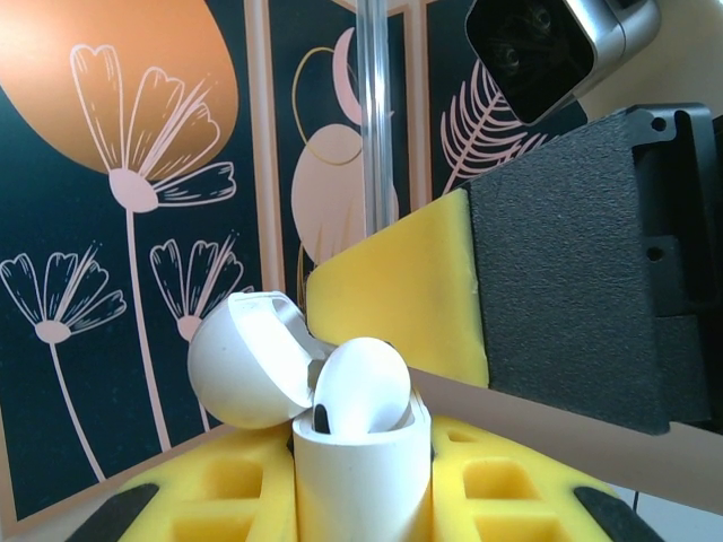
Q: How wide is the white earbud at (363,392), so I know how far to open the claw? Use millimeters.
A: 15 millimeters
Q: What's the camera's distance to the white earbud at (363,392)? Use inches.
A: 2.8 inches
